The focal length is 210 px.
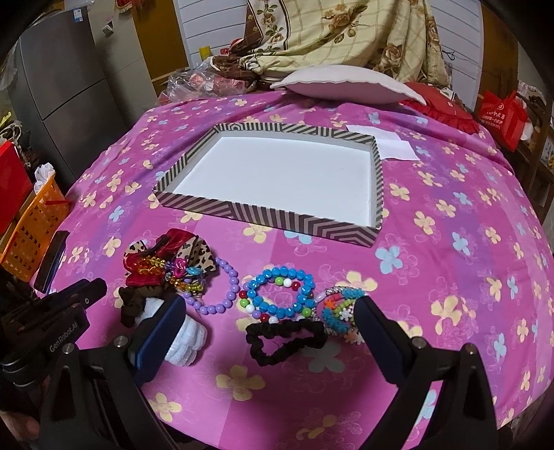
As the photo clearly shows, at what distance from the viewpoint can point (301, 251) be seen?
0.245 m

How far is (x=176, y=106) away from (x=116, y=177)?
46.7 cm

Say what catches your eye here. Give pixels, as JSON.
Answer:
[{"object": "pink flowered cloth", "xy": [450, 249]}]

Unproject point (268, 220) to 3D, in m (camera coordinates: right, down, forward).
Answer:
(0.002, -0.020, 0.257)

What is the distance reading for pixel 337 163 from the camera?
1.091 feet

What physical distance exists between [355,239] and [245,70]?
904 millimetres

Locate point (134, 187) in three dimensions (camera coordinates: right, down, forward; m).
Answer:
(-0.286, -0.106, 0.381)

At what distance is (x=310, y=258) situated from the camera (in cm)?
23.8

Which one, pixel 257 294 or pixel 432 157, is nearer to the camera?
pixel 257 294

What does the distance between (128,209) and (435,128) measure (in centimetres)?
75.1

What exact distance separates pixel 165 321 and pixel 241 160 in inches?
13.29

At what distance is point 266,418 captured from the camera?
0.462 feet

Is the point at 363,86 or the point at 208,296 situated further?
the point at 363,86

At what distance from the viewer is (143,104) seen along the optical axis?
48.35 inches

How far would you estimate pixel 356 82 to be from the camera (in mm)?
399

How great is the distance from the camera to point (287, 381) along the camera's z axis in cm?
16.2

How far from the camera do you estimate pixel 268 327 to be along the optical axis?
0.186 meters

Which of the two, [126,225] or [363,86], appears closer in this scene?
[126,225]
